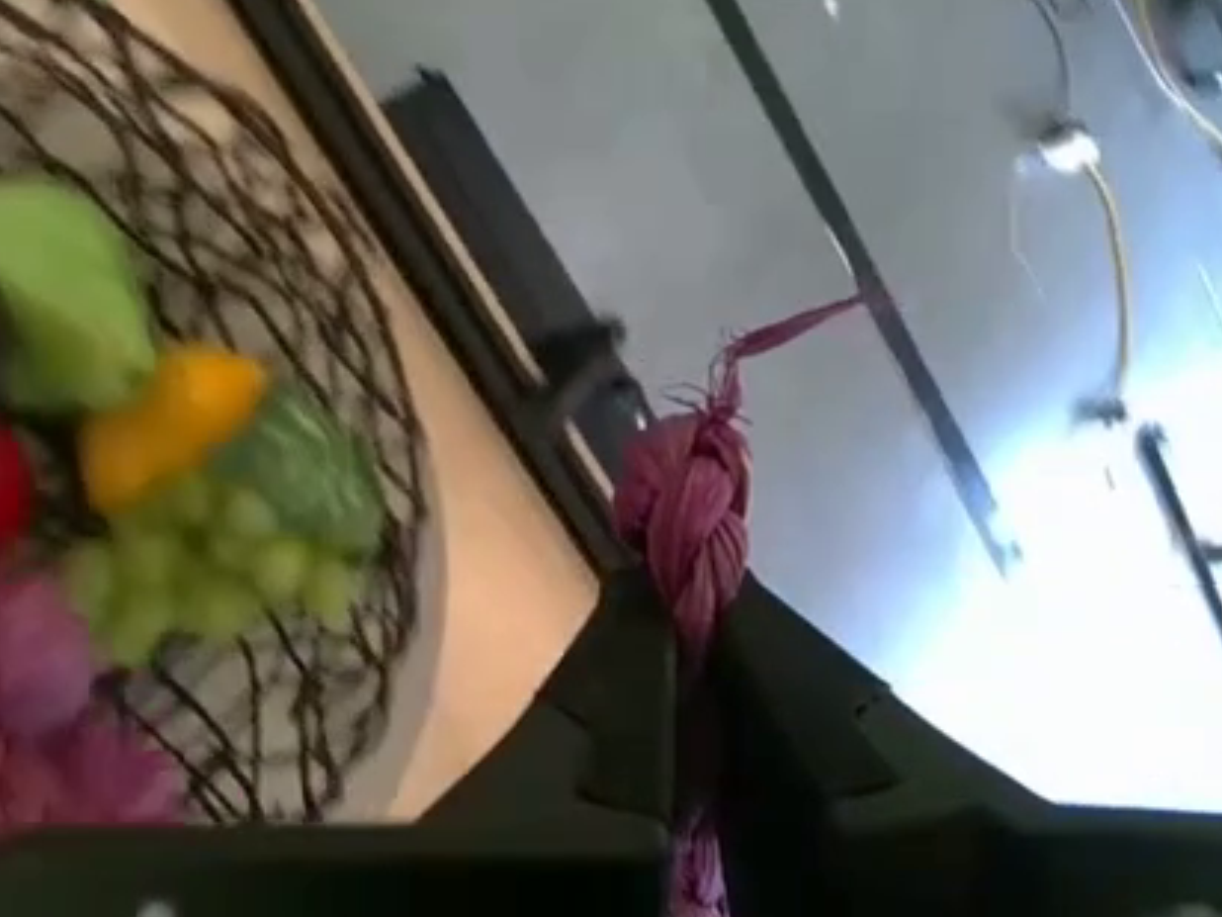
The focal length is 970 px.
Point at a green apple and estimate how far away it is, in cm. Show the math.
Position in the image: (54, 283)
Opposite edges: (11, 175), (97, 409)
Span in pixels = √((97 - 11)² + (409 - 175)²) = 249 px
Actual span ≈ 7.8 cm
Distance from the camera = focal length · actual span / span in pixels = 970 · 7.8 / 249 = 30.4 cm
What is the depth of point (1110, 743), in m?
2.275
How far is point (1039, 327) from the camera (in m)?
2.203
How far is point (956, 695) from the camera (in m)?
1.982
